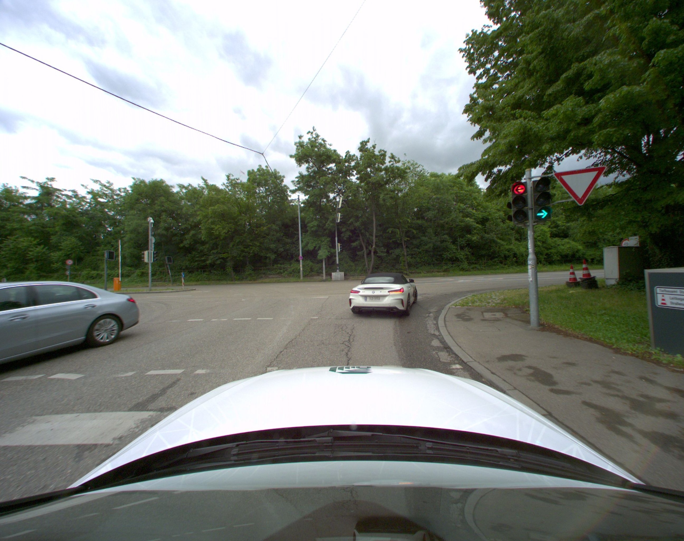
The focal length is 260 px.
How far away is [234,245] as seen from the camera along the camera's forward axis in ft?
94.9

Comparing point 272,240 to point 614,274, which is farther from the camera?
point 272,240

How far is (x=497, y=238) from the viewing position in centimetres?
3025

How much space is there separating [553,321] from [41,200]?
2201 inches

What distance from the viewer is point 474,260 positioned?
32.3 m

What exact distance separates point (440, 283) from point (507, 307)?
1243 cm

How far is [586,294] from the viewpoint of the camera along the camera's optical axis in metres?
8.79

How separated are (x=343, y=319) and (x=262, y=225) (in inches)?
1030

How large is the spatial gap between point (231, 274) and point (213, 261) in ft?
8.87

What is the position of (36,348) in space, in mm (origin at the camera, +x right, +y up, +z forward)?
(-5217, -1318, 4295)

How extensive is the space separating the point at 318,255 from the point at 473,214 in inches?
788

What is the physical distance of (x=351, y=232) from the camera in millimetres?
35416

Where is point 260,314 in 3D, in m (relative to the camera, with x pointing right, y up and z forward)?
(-2.90, -1.52, 8.63)

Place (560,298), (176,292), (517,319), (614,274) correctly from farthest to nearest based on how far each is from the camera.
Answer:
1. (176,292)
2. (614,274)
3. (560,298)
4. (517,319)

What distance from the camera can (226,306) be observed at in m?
11.1

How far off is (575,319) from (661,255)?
23.9 ft

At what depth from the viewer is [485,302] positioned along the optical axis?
9.29 m

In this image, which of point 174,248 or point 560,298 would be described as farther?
point 174,248

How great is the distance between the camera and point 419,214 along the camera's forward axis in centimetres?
3803

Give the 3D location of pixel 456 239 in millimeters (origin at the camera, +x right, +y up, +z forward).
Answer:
(13809, 3645, 32131)

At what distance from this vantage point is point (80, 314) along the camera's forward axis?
490 centimetres

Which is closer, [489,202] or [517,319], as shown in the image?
[517,319]

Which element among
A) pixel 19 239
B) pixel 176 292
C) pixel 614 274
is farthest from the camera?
pixel 19 239
